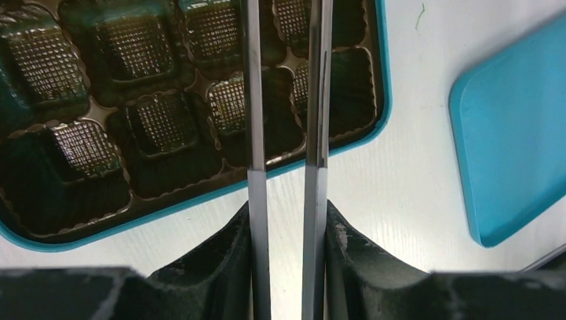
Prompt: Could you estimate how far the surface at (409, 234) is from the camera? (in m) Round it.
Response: 0.30

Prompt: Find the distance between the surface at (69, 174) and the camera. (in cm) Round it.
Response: 18

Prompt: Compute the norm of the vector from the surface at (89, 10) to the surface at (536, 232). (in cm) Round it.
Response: 46

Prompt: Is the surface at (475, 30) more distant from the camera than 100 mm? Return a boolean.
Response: True

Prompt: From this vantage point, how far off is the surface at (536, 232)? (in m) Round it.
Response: 0.37

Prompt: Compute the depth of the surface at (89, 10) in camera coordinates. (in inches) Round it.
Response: 6

